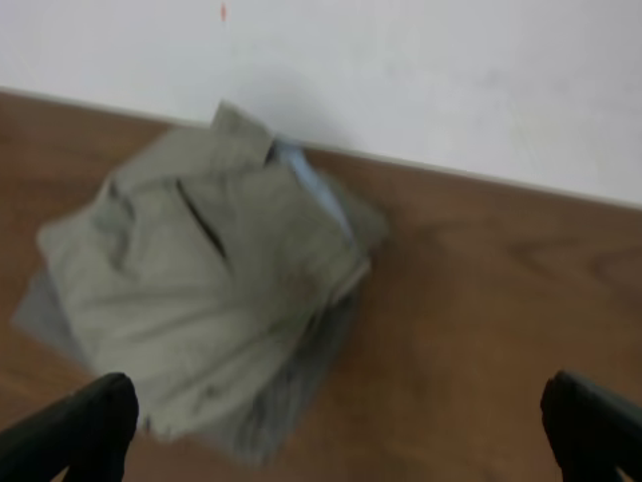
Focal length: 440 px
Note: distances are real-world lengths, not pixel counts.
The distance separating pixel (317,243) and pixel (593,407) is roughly 13 inches.
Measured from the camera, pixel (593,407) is 3 inches away.
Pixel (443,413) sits 16 inches from the camera.
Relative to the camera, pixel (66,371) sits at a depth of 16 inches.
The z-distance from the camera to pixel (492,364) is 17 inches.
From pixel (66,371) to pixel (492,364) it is 16 inches.
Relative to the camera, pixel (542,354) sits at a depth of 17 inches.
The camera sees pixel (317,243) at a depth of 15 inches.
